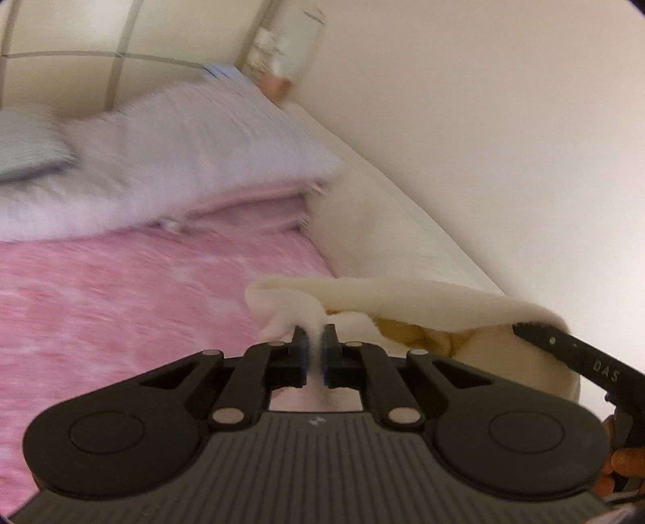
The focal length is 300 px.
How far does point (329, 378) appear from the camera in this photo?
99mm

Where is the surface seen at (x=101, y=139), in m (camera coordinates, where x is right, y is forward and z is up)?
(-0.677, 0.712, 0.371)

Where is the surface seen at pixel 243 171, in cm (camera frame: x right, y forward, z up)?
(-17.4, 67.8, 20.4)

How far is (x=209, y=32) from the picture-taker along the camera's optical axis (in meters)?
1.48

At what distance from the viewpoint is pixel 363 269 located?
0.82 meters

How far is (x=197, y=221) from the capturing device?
745mm

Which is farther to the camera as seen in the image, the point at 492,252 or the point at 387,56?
the point at 387,56

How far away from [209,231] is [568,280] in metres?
0.97

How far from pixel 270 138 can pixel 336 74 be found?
0.69 meters

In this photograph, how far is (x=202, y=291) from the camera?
64.5 cm

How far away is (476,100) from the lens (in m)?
0.74

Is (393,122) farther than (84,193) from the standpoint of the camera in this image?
Yes

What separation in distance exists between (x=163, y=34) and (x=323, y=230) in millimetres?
1689

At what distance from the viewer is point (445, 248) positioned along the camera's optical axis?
29.07 inches

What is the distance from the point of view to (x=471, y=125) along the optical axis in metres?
0.76

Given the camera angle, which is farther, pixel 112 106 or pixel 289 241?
pixel 112 106

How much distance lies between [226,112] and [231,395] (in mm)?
899

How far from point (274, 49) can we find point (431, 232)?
1.51m

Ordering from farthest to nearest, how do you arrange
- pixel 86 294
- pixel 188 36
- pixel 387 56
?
pixel 188 36 → pixel 387 56 → pixel 86 294

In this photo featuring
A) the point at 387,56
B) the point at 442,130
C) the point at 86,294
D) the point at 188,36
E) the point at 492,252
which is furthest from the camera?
the point at 188,36

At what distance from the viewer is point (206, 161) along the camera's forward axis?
638mm

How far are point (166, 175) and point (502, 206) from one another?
866mm

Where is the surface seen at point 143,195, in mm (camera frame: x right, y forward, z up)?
(-386, 581, 137)
